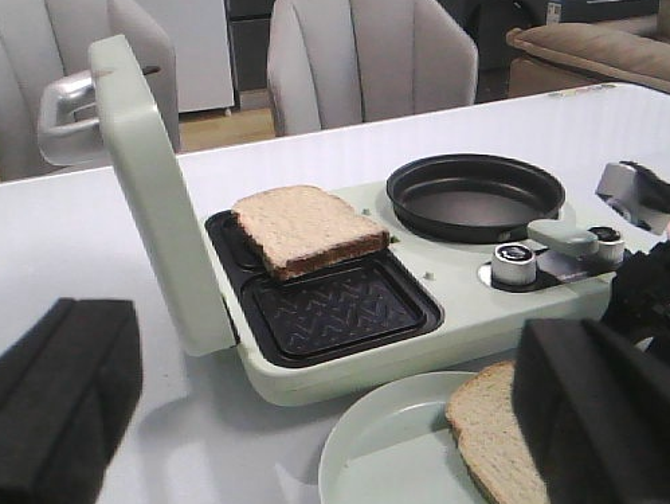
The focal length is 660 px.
> Quick one: depth of the point at (665, 98)?
Approximately 107.4 cm
> Estimate how far from the lens the point at (3, 497) is.
Approximately 7.2 cm
> Give me the range from the camera to the point at (360, 145).
Approximately 93.7 cm
> Which one is deeper in the image, the point at (594, 274) or the point at (400, 477)?
The point at (594, 274)
> The point at (467, 372) and the point at (321, 421): distance?
Approximately 12.0 cm
> depth of the point at (321, 421)
Approximately 47.4 cm
